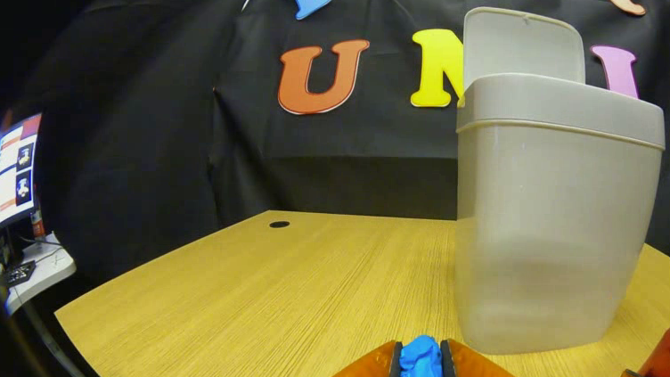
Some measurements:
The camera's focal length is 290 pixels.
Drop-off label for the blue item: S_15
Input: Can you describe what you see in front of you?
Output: I see a light wooden table with a translucent, pale plastic container standing on it, its lid flipped open. Behind the table hangs a black backdrop decorated with colourful letters, and part of a screen shows at the left. At the bottom edge, my orange gripper is holding something small and blue.
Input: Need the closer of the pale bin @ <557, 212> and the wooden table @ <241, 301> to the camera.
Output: the pale bin
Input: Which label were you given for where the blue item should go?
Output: S_15
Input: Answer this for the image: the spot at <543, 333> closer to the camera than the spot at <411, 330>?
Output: yes
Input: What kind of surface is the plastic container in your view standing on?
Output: A light wooden tabletop
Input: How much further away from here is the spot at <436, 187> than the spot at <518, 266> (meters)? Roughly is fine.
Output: approximately 0.50 metres
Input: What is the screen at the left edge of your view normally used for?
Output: It is used for displaying images and text from a computer.
